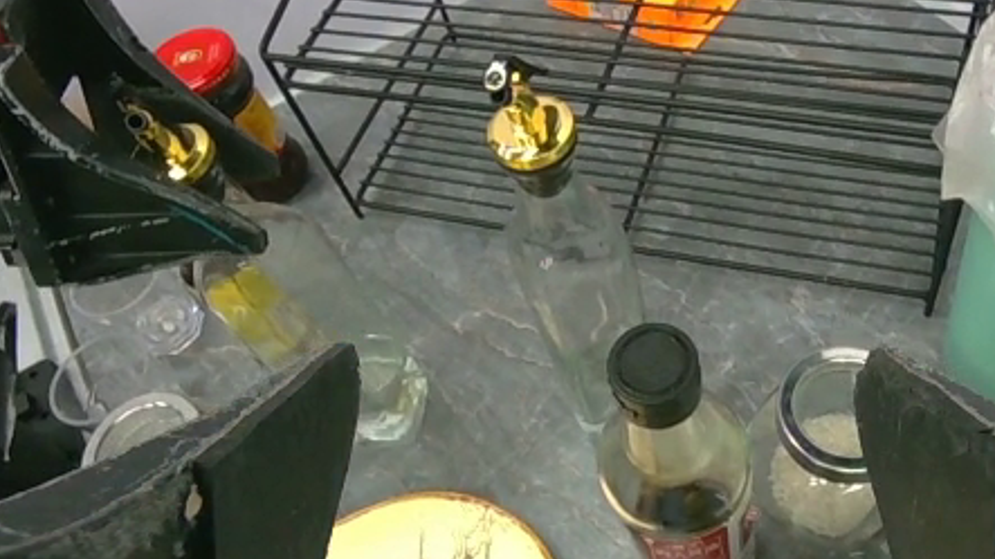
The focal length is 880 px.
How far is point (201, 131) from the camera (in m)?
0.372
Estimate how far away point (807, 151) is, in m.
0.648
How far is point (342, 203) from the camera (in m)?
0.693
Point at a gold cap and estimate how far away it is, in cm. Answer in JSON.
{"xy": [533, 124], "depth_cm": 34.4}
